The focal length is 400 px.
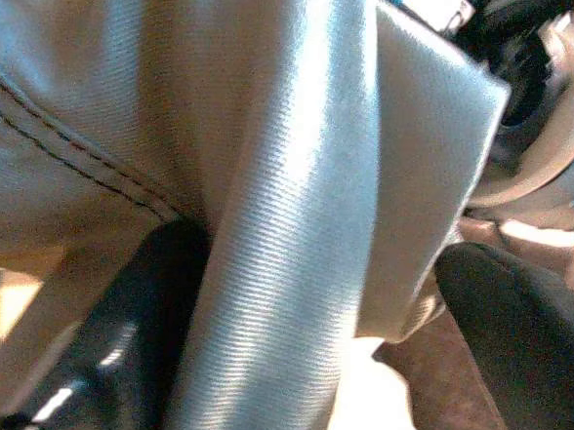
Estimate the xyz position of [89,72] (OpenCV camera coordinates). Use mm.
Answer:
(-37, -27, 75)

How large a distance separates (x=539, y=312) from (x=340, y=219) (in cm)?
3.6

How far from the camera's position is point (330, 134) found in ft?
0.210

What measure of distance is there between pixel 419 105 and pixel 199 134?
42 mm

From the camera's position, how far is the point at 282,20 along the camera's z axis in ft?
0.202

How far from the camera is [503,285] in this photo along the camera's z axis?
73 mm

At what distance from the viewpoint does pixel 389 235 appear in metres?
0.085

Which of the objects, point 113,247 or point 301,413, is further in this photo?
point 113,247

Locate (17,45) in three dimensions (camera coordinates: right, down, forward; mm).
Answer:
(-51, -32, 75)

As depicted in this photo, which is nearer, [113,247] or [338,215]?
[338,215]

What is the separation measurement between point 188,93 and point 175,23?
12mm

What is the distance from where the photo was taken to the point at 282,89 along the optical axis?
0.200ft

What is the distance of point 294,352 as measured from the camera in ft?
0.209

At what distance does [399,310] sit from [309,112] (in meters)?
0.060

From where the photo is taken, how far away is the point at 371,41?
0.222ft

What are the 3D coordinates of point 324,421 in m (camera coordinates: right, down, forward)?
(0.007, 0.037, 0.070)

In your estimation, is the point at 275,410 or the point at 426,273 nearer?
the point at 275,410

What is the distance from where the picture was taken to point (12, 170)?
81mm

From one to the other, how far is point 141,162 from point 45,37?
0.093 feet

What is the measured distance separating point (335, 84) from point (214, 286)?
0.038 meters

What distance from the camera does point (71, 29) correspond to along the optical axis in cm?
7.4
